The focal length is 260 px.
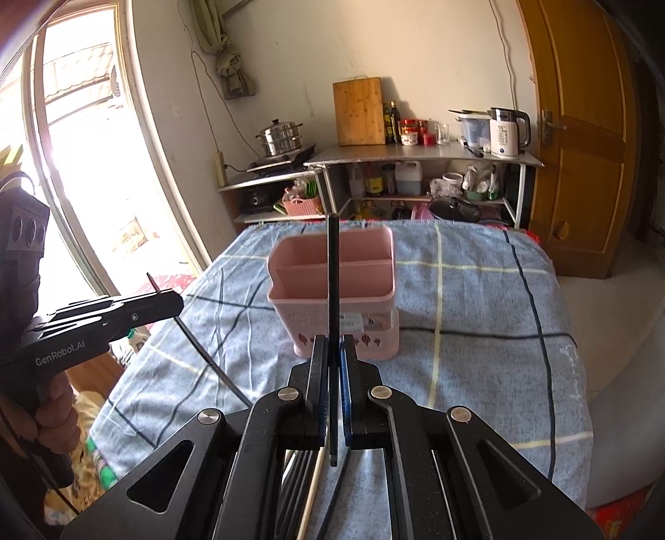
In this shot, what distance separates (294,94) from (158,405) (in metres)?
1.817

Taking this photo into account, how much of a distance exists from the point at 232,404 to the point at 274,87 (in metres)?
1.871

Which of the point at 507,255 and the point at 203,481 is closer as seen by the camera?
the point at 203,481

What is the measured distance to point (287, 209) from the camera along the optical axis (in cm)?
146.4

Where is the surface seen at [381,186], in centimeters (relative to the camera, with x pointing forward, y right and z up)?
(151.4, 31.8, 58.2)

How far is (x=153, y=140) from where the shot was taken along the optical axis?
1.035 metres

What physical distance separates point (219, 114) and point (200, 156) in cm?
35.5

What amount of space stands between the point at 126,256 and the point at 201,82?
10.372 ft

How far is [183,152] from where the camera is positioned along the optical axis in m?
1.190

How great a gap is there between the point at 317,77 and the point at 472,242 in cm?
151.7

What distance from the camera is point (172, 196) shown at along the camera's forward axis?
126.5cm

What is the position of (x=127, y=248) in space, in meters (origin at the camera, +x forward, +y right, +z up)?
(3.059, -3.191, 0.483)

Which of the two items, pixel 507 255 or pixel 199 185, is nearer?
pixel 507 255

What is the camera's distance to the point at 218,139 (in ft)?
4.559

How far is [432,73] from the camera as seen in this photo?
1041 millimetres

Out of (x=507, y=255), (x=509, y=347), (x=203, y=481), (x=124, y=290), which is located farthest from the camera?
(x=124, y=290)

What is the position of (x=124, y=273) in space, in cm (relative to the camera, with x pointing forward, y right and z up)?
(263.6, -279.5, 6.8)

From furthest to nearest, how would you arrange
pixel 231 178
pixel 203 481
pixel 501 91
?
pixel 231 178, pixel 501 91, pixel 203 481

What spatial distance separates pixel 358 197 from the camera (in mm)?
1584

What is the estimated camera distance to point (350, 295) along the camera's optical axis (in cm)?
31.5

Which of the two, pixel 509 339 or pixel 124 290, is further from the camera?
pixel 124 290

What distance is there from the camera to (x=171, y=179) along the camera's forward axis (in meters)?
1.191

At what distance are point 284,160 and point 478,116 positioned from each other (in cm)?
107.1
